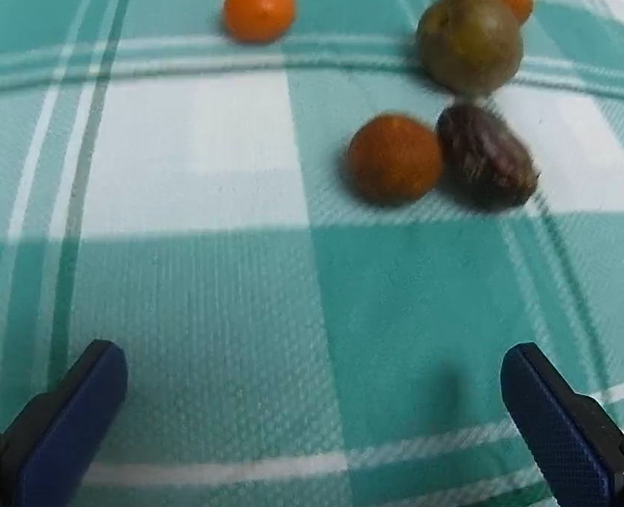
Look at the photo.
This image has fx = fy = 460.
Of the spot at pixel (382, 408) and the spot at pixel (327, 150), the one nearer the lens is the spot at pixel (382, 408).
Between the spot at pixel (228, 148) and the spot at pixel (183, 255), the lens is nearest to the spot at pixel (183, 255).
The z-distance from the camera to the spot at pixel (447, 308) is 5.6 inches.
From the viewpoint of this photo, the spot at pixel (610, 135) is 7.8 inches away.
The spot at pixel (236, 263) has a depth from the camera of 5.6 inches.
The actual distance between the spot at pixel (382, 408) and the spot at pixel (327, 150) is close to 3.6 inches.
